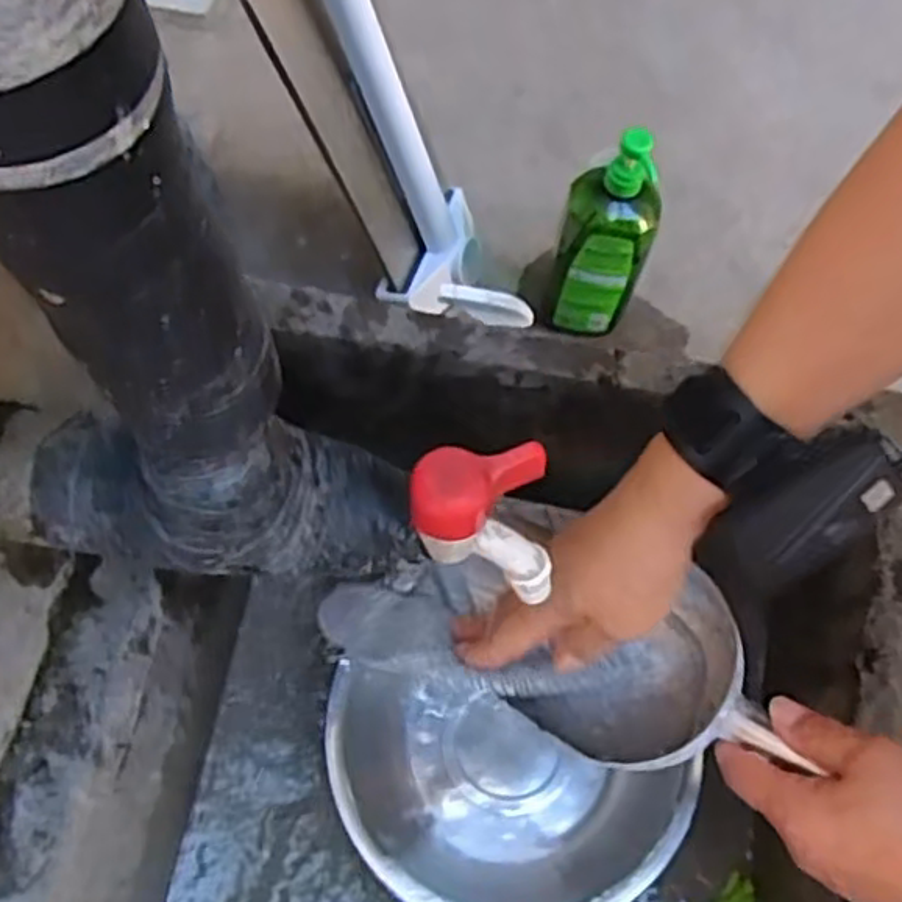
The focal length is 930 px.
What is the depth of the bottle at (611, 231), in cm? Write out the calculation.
Opposite edges: (629, 127), (589, 336)
Physical size ≈ 22.2 cm
Size in pixels = √((629 - 589)² + (336 - 127)²) = 213 px
Depth = focal length × physical size / size in pixels = 930 × 22.2 / 213 = 96.9 cm
